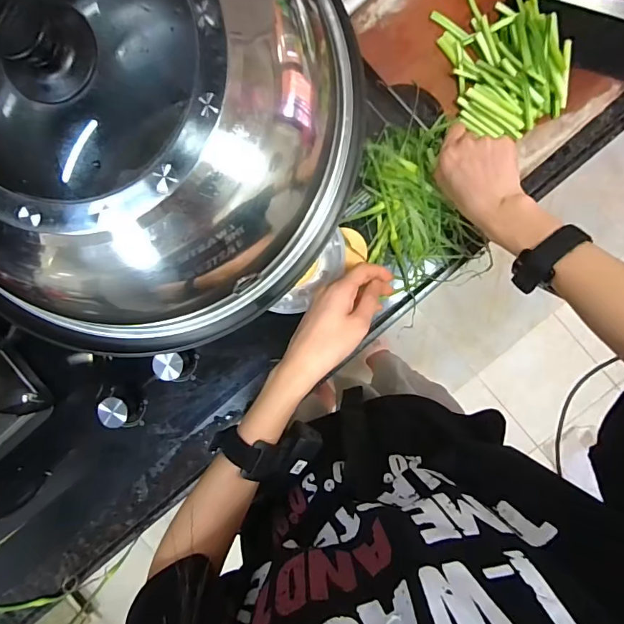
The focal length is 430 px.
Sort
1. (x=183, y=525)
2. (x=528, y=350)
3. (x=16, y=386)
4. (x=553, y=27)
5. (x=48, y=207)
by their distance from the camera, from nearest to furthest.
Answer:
1. (x=48, y=207)
2. (x=183, y=525)
3. (x=553, y=27)
4. (x=16, y=386)
5. (x=528, y=350)

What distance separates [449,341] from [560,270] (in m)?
0.927

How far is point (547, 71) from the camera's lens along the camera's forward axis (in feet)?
1.575

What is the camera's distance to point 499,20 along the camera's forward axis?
1.600 ft

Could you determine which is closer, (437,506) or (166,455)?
(437,506)

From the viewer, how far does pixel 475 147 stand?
17.08 inches

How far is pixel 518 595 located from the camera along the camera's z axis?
0.770 feet

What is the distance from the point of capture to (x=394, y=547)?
281mm

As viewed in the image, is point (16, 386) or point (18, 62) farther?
point (16, 386)

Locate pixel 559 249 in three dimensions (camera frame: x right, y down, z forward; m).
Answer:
(0.218, -0.056, 0.387)

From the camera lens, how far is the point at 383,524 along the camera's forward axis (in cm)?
30.6

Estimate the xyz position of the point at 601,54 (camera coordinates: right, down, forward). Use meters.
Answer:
(0.324, -0.290, 0.494)

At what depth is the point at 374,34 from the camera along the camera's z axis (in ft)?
1.636

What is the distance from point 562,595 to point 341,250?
1.089 feet

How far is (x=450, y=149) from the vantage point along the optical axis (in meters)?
0.443

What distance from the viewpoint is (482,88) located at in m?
0.483

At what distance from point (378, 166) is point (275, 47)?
21.6cm

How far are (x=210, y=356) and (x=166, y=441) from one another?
0.128m

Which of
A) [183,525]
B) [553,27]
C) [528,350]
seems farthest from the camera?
[528,350]

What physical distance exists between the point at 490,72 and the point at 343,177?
24.7 cm

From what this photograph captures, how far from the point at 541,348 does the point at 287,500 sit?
1061 mm

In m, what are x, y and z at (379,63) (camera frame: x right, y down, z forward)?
(0.077, -0.290, 0.500)

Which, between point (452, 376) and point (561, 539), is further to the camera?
point (452, 376)
